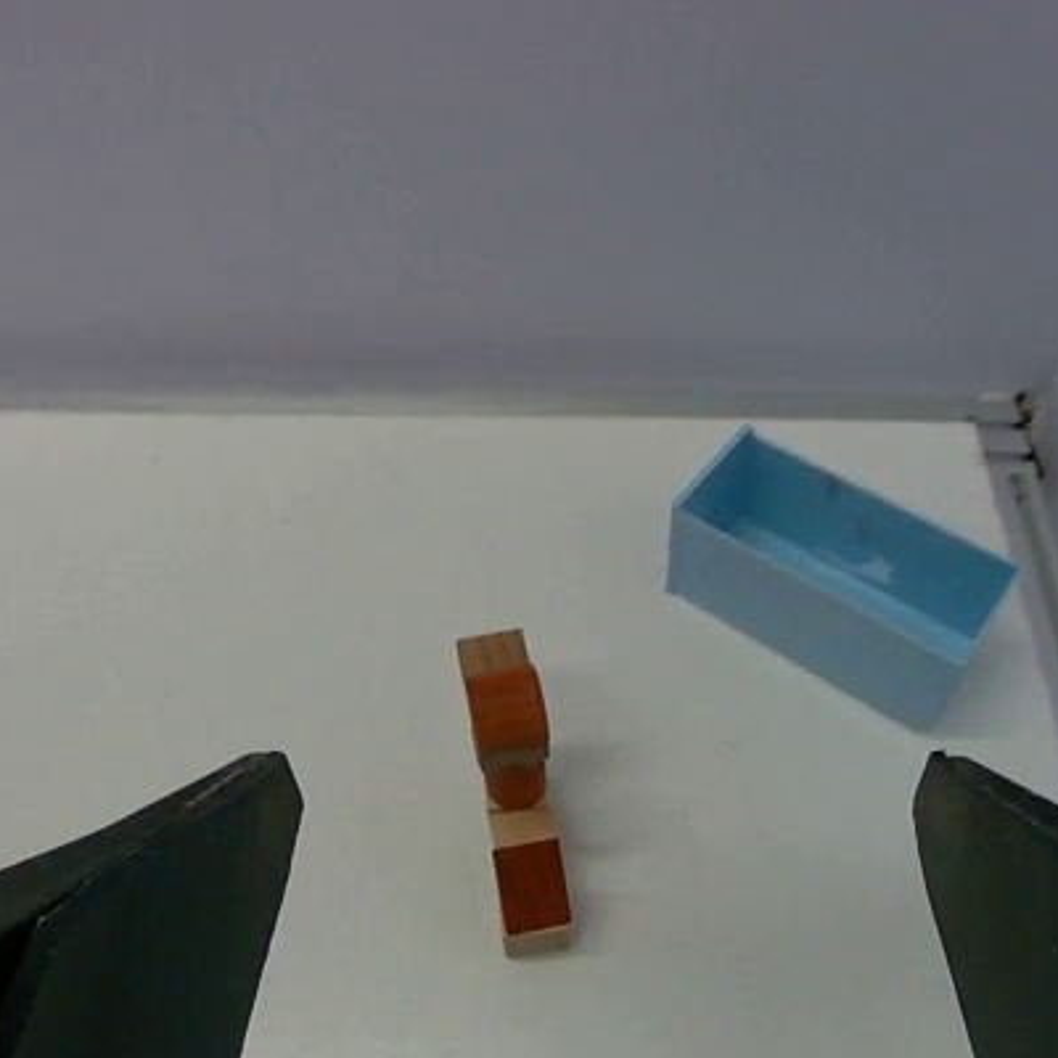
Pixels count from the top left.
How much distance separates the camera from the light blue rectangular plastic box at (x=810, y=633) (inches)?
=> Around 21.5 in.
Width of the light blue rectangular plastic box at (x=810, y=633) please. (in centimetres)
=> Best guess: 10.4 cm.
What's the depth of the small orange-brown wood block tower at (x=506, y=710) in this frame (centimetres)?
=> About 41.9 cm.
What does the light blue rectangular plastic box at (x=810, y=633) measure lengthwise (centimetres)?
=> Around 18.6 cm, longest side.
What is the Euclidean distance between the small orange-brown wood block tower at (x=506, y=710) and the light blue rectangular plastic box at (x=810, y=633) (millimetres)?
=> They're about 198 mm apart.
